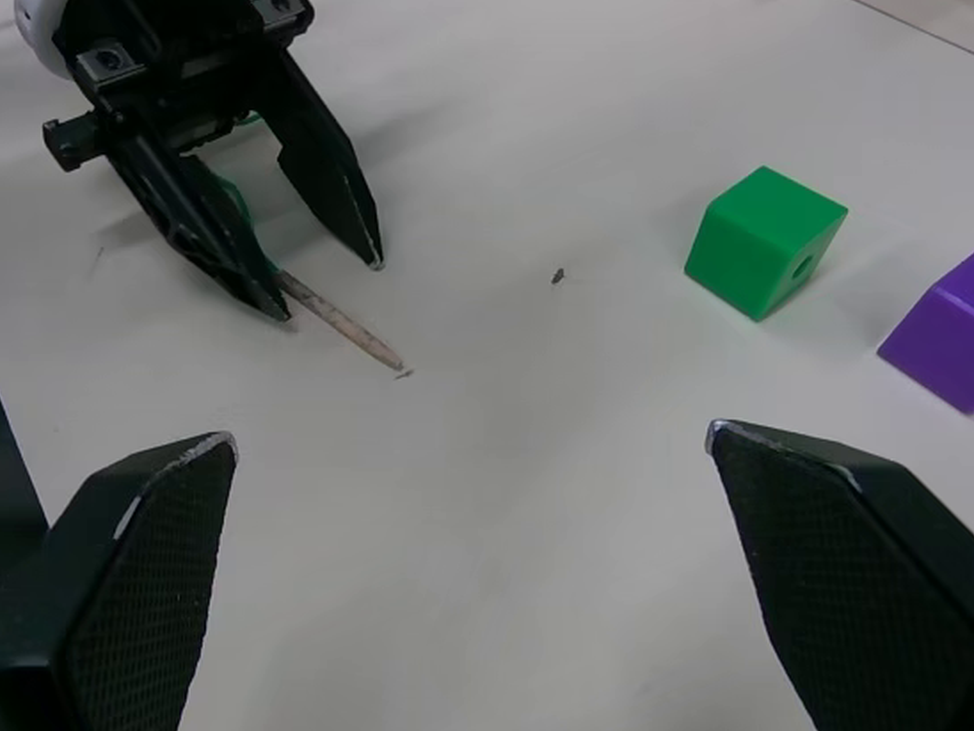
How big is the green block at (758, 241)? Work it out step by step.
True size: about 3.9 cm
Edges: (724, 301), (794, 181)
Apparent size = sqrt((794 - 724)^2 + (301 - 181)^2) = 139 px
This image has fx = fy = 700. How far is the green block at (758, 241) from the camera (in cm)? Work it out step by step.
Distance = focal length * true size / apparent size = 700 * 3.9 / 139 = 19.6 cm
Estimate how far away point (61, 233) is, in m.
0.244
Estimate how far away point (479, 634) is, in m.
0.154
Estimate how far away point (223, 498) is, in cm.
10.0
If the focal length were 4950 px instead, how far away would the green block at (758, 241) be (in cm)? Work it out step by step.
Distance = focal length * true size / apparent size = 4950 * 3.9 / 139 = 138.9 cm
